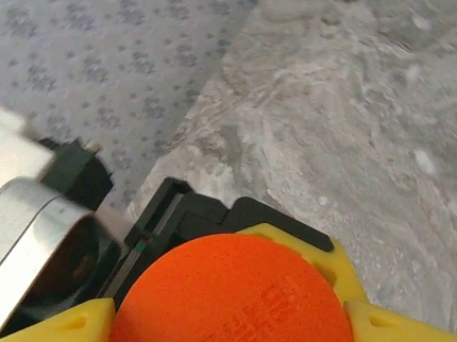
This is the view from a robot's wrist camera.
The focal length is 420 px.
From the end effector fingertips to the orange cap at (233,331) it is 0.019 metres.
